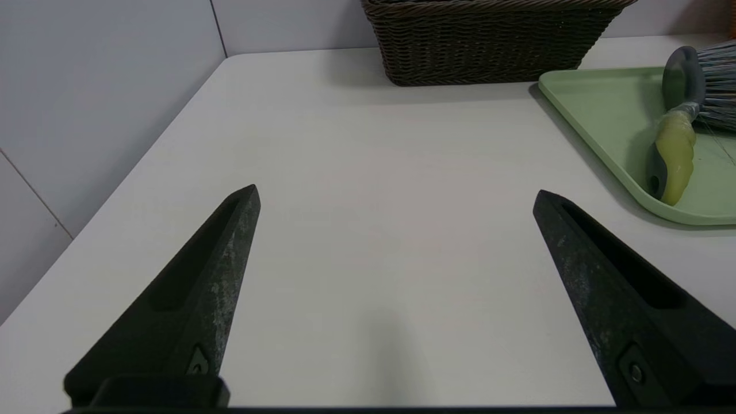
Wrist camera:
Where along the depth axis is the spot at pixel x=348, y=281, counting from the camera, in cm? Answer in JSON.
Answer:
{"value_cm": 23.5}
Estimate the distance between the camera and the spot at pixel x=627, y=61. Give it in cm. Answer in JSON.
Answer:
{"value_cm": 49.1}
How far into the scene is the spot at pixel x=649, y=362, counting from the camera, in cm? Answer in JSON.
Answer:
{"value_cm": 7.2}
Of the two, the spot at pixel x=531, y=87 and the spot at pixel x=263, y=336, which one is farther back? Answer in JSON.
Answer:
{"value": "spot at pixel x=531, y=87"}
Which is farther out, the spot at pixel x=411, y=89 or the spot at pixel x=62, y=345? Answer in JSON.
Answer:
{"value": "spot at pixel x=411, y=89"}
How far is the spot at pixel x=649, y=362 away from the spot at pixel x=531, y=87, in cm? Answer in JSON.
Answer:
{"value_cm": 43.7}
